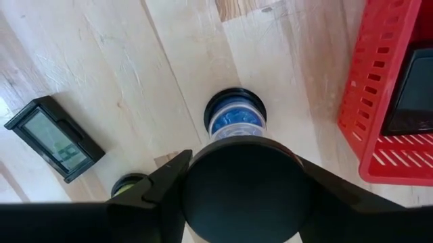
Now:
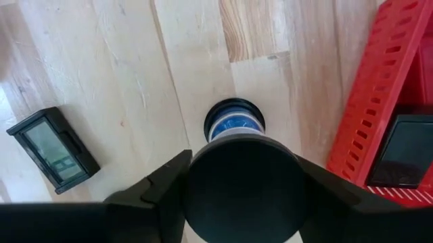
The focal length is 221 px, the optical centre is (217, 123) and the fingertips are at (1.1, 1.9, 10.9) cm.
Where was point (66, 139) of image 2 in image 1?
[65, 126]
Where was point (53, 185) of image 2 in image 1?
[61, 175]
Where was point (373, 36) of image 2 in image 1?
out of view
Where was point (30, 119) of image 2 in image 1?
[25, 111]
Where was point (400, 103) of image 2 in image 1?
[414, 41]
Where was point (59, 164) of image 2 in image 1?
[63, 153]
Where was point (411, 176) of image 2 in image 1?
[430, 121]
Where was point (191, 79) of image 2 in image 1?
[182, 46]
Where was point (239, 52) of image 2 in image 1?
[230, 8]
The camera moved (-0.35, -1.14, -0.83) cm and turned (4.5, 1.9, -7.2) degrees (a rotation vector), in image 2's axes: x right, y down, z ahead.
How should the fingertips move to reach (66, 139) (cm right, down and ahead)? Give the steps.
Same point in image 1: (65, 126)
Lens distortion: small
Without the rotation = (65, 126) rotated by (-4.5, -1.9, 7.2) degrees = (54, 124)
Disparity in y = 124 − 139 = -15 px
Pixels from centre = 124 − 123 = 1 px
Depth = (focal length × move down − pixels from centre × move ahead) / disparity = (221 × (-1.14) − 1 × (-0.83)) / (-15) = (-251.94 − (-0.83)) / (-15) = -251.11 / (-15) = 16.7 cm
Right of the camera = (x − centre x) × depth / focal length = (66 − 217) × 16.7 / 221 = -11.4 cm
Down from the camera = (y − centre y) × depth / focal length = (139 − 123) × 16.7 / 221 = 1.2 cm
Offset = (right, down, depth) − fingertips = (-11.4, 1.2, 16.7) − (1.1, 1.9, 10.9) = (-12.5, -0.7, 5.8) cm
If I closed now, would that point be between the fingertips? no
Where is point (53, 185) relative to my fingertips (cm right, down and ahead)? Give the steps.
Same point in image 1: (61, 175)
Lens distortion: small
Without the rotation = (61, 175) rotated by (-4.5, -1.9, 7.2) degrees = (40, 174)
Disparity in x = 40 − 53 = -13 px
Pixels from centre = 40 − 217 = -177 px
Depth = (focal length × move right − pixels from centre × move ahead) / disparity = (221 × (-0.35) − (-177) × (-0.83)) / (-13) = (-77.35 − 146.91) / (-13) = -224.26 / (-13) = 17.3 cm
Right of the camera ≈ -13.0 cm
Down from the camera ≈ 4.9 cm
Offset = (right, down, depth) − fingertips = (-13.0, 4.9, 17.3) − (1.1, 1.9, 10.9) = (-14.1, 3.0, 6.4) cm
If I closed now, would that point be between the fingertips? no
